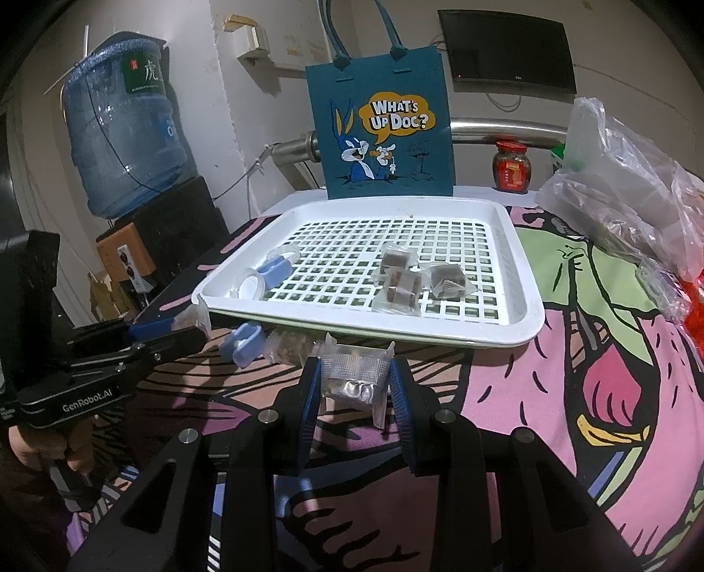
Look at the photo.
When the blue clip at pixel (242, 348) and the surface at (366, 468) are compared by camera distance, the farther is the blue clip at pixel (242, 348).
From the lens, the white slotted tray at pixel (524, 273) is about 18.7cm away.
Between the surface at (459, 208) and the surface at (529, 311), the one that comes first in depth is the surface at (529, 311).
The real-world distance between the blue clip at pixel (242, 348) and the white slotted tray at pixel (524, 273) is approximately 23.4cm.
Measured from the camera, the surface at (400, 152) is 45.4cm away.
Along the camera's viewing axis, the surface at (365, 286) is 24.9cm out.
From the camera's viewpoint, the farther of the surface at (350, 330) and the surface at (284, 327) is the surface at (284, 327).
